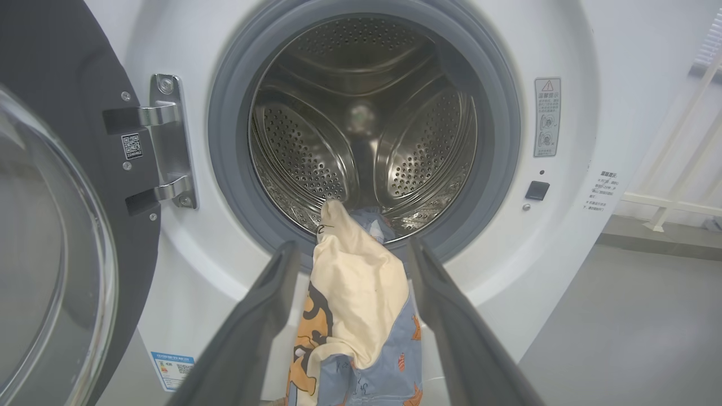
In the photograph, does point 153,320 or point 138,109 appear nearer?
point 138,109

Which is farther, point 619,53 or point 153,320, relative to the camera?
point 153,320

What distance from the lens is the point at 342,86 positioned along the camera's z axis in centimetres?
57.8

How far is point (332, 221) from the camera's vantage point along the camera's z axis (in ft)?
1.437

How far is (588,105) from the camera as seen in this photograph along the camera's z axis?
264 millimetres

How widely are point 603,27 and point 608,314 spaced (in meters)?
0.963

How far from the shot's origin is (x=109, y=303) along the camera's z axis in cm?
15.9

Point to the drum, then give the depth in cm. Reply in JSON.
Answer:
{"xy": [361, 123], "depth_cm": 62.0}

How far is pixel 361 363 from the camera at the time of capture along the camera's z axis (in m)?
0.313

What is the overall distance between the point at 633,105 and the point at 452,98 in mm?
374

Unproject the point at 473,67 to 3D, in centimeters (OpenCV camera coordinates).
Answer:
(10.6, -14.2, 25.6)

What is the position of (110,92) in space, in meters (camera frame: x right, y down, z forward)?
(-0.192, -0.096, 0.200)

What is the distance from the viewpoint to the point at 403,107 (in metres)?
0.602

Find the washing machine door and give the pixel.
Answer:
(51,254)

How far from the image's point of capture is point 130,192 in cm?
23.3

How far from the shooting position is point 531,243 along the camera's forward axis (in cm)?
34.4

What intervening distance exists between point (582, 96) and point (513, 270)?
0.212 metres

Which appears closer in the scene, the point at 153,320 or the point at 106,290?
the point at 106,290

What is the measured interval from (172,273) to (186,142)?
0.552ft
